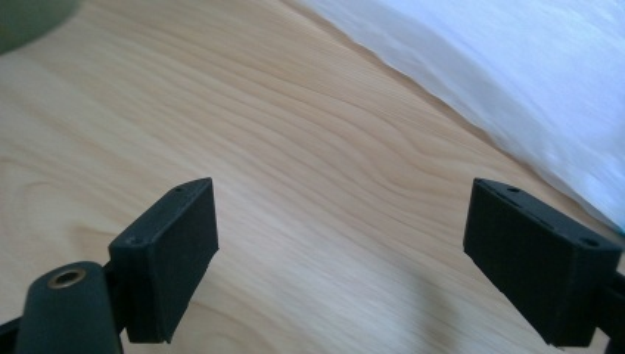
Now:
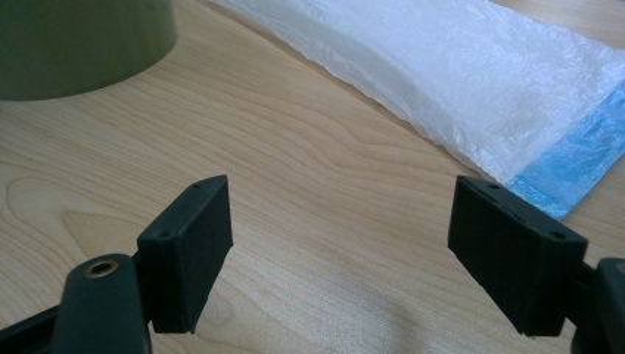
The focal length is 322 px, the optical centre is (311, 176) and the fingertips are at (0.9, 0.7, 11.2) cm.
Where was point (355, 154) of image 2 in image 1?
[416, 169]
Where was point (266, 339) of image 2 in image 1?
out of view
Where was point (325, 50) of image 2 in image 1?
[379, 33]
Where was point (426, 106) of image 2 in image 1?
[508, 111]
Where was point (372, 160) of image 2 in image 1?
[436, 178]
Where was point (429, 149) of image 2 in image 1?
[510, 167]
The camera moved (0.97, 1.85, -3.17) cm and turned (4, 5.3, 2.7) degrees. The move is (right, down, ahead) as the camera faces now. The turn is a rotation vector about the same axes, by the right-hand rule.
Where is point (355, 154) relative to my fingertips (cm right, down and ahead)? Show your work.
Same point in image 1: (416, 169)
Lens distortion: small
Without the rotation = (416, 169) rotated by (-4, -5.3, -2.7) degrees = (384, 187)
Shift in y = 187 - 154 = 33 px
Pixels from centre = 187 - 176 = 11 px
Depth = (focal length * move down - pixels from centre * move ahead) / shift = (322 * 1.85 - 11 * (-3.17)) / 33 = (595.7 - (-34.87)) / 33 = 630.57 / 33 = 19.1 cm
Right of the camera = (x - centre x) * depth / focal length = (355 - 311) * 19.1 / 322 = 2.6 cm
Down from the camera = (y - centre y) * depth / focal length = (154 - 176) * 19.1 / 322 = -1.3 cm
From the fingertips = (right, down, depth) - fingertips = (2.6, -1.3, 19.1) - (0.9, 0.7, 11.2) = (1.7, -2.0, 7.9) cm
Between the fingers? no
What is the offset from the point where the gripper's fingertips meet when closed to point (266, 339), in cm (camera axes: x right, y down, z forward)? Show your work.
Same point in image 1: out of view, so can't triangulate
Depth by eye ≈ 11.8 cm
Right of the camera = (x - centre x) * depth / focal length = (266 - 311) * 11.8 / 322 = -1.6 cm
Down from the camera = (y - centre y) * depth / focal length = (339 - 176) * 11.8 / 322 = 6.0 cm
From the fingertips = (right, down, depth) - fingertips = (-1.6, 6.0, 11.8) - (0.9, 0.7, 11.2) = (-2.5, 5.3, 0.6) cm
Between the fingers? no
